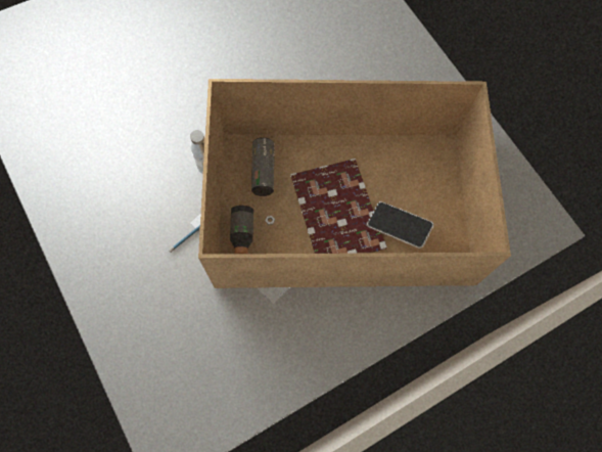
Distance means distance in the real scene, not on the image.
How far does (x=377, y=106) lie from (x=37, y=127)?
2.730 feet

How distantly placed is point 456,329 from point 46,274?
64.23 inches

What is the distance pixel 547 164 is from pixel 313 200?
155.8 cm

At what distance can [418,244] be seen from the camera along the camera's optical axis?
1243 mm

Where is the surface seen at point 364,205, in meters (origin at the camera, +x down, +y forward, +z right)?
(-0.050, 1.325, 0.152)

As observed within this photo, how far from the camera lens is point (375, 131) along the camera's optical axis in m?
1.387

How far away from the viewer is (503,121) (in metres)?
2.519

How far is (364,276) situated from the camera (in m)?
1.187

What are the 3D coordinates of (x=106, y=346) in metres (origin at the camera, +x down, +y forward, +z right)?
(0.259, 1.213, -0.416)

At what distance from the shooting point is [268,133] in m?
1.396

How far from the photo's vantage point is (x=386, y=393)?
208.0cm

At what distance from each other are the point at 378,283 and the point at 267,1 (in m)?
0.854

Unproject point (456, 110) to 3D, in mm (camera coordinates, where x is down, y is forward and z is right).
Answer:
(-270, 1302, 366)

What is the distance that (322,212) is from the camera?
1317mm

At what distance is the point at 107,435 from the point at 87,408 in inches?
4.93

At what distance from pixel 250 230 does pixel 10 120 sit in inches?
26.52

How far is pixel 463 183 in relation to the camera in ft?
4.412

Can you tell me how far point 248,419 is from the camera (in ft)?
3.801
